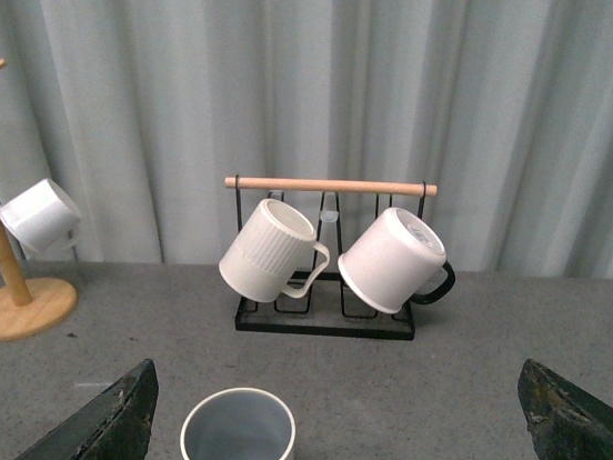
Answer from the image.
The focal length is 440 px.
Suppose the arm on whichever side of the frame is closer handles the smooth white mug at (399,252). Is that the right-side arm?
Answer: yes
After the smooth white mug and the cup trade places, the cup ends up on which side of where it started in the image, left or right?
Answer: right
